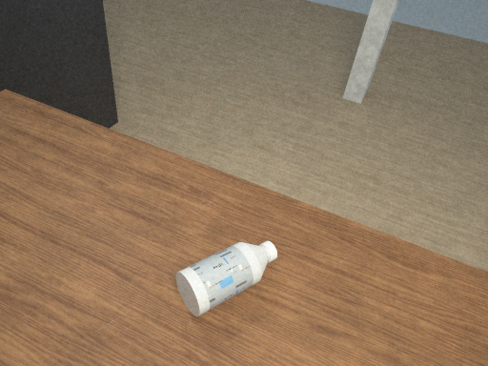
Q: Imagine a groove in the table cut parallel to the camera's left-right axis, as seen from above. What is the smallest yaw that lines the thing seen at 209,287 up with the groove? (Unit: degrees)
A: 36°
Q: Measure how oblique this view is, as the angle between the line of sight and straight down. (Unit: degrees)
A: 49°
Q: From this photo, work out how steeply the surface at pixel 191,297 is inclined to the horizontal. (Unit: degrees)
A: 89°
